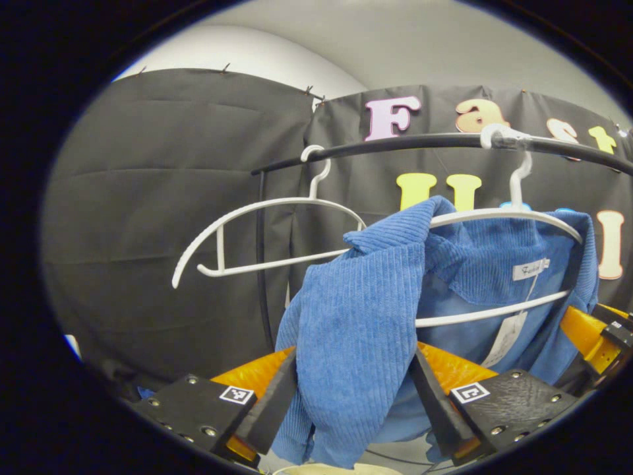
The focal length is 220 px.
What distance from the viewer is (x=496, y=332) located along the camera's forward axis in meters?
0.12

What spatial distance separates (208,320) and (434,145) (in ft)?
3.33

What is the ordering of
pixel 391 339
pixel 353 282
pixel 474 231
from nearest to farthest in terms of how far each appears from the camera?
pixel 391 339 < pixel 353 282 < pixel 474 231

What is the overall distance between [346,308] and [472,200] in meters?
0.74

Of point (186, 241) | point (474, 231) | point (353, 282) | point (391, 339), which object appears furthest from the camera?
point (186, 241)

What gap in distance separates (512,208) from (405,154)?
30.85 inches

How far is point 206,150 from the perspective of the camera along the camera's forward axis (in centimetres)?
76.9

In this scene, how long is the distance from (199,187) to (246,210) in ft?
2.32

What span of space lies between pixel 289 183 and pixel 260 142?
28.5 cm

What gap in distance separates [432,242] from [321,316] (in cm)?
9.2

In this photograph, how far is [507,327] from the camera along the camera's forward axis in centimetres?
11.8

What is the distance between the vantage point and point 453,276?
128mm

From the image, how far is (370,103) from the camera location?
0.84 m

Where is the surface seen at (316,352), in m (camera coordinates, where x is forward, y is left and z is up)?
(0.101, 0.003, -0.072)

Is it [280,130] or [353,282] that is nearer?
[353,282]

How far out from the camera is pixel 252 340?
34.99 inches

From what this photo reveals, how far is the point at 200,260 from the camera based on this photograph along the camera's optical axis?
0.79 meters

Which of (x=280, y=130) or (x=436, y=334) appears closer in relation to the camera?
(x=436, y=334)

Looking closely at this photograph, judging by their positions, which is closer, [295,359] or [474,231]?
[295,359]

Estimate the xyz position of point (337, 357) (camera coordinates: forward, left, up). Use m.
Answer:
(0.093, -0.008, -0.071)

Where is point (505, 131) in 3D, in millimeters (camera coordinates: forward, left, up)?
(96, -146, 102)

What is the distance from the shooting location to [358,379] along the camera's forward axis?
0.08 m

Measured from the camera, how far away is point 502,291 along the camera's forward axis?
119 mm
